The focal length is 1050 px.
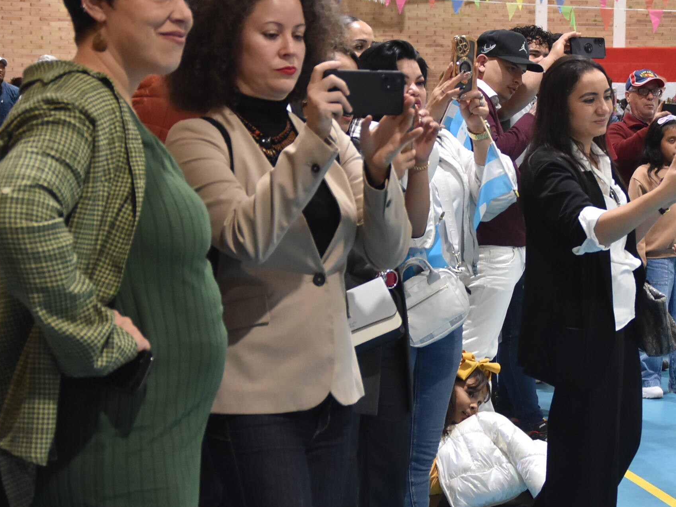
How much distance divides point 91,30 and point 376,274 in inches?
41.0

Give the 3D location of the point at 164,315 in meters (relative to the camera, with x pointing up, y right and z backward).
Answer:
(-0.10, -0.27, -1.69)

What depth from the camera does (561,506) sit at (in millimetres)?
3147

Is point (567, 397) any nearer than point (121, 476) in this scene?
No

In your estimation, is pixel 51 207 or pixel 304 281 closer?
pixel 51 207

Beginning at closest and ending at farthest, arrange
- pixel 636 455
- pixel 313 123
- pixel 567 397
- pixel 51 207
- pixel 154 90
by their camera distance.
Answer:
pixel 51 207 → pixel 313 123 → pixel 154 90 → pixel 567 397 → pixel 636 455

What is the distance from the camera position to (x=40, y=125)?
1.60 meters

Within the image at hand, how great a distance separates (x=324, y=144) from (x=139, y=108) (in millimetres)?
677

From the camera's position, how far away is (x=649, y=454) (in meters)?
4.85

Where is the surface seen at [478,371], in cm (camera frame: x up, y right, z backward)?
(-49, 58, -431)

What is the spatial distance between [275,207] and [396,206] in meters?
0.43

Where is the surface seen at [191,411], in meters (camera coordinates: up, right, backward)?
(-0.26, -0.24, -1.73)

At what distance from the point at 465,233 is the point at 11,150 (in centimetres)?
202

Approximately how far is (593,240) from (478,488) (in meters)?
1.40

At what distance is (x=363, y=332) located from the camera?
238 centimetres

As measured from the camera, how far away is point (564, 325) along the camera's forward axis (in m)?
3.08

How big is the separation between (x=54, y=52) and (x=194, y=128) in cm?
1652

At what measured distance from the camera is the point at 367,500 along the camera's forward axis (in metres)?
2.80

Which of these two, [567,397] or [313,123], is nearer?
[313,123]

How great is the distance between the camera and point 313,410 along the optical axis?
2.08 meters

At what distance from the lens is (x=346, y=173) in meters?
2.28

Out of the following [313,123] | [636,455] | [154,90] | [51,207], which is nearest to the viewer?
[51,207]

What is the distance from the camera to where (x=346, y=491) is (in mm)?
2425
